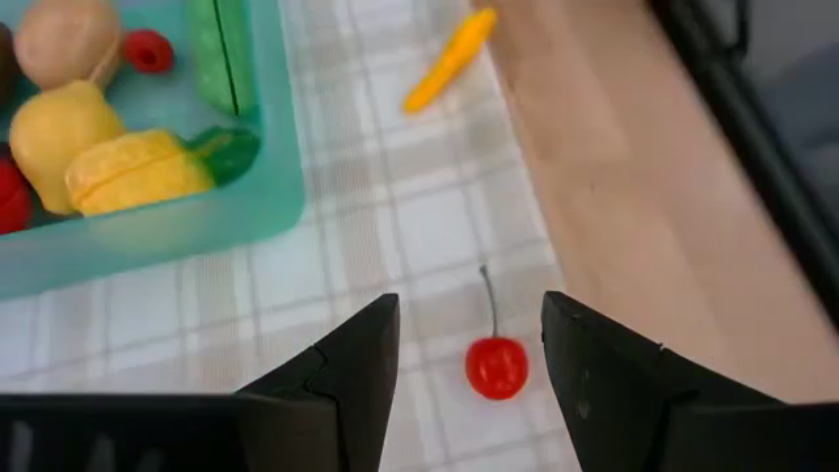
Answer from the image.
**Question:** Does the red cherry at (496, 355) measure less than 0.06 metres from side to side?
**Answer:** Yes.

